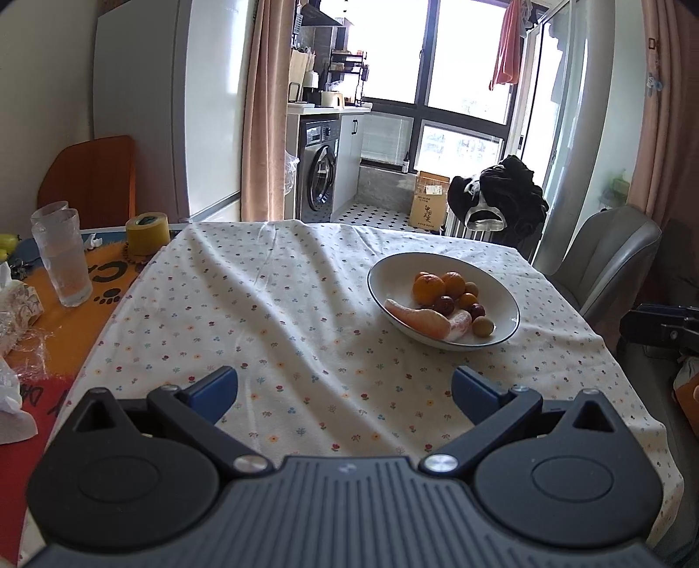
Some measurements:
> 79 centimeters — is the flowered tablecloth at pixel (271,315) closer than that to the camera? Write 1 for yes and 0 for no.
1
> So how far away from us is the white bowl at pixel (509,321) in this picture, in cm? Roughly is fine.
38 centimeters
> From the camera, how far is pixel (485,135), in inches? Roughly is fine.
95 inches
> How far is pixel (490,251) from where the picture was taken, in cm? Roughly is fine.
63 centimeters
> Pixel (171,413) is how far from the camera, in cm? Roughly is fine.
7 centimeters
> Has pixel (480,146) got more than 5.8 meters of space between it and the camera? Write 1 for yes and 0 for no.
0
